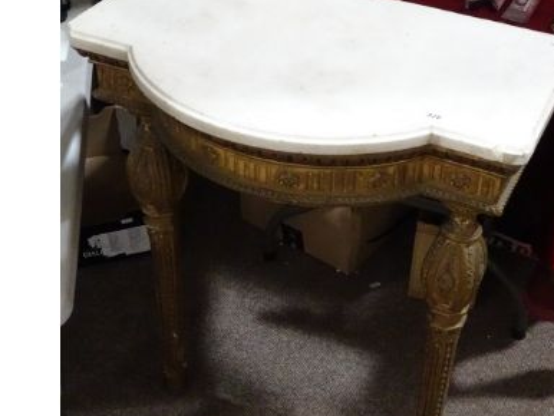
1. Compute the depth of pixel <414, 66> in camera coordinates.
About 2.48 metres.
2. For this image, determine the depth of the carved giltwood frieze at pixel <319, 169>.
About 2.36 metres.
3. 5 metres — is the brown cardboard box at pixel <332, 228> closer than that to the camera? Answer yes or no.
Yes.
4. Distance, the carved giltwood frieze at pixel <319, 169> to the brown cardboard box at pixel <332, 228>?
About 0.98 metres.
